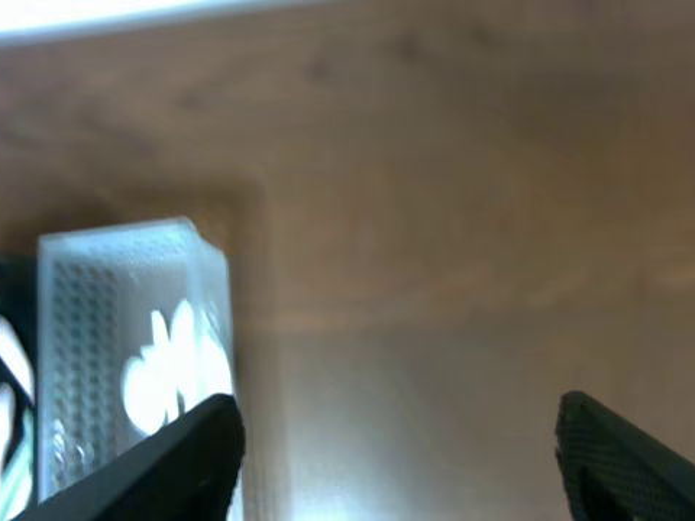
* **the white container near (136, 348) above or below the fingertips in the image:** above
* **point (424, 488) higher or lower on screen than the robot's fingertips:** lower
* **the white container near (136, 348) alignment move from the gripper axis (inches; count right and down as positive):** (-9.4, 7.3)
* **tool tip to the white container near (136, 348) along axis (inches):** 11.3
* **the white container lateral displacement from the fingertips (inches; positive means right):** -9.4
